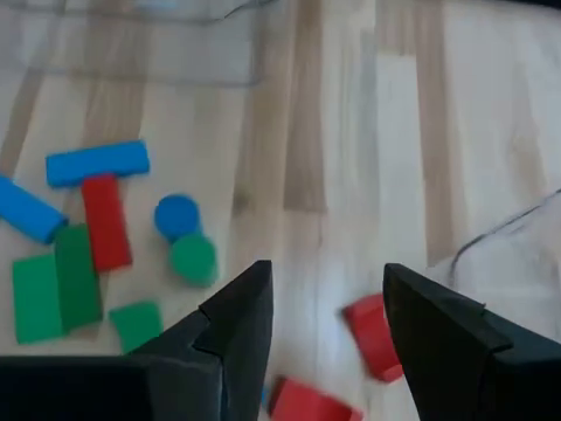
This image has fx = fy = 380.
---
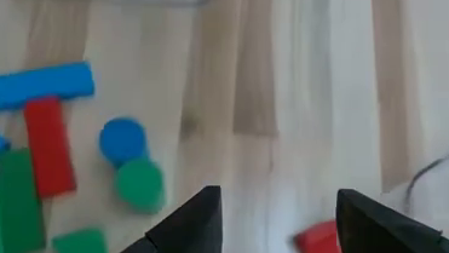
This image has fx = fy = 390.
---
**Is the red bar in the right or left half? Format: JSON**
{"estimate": "left"}

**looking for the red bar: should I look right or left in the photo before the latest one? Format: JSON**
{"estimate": "left"}

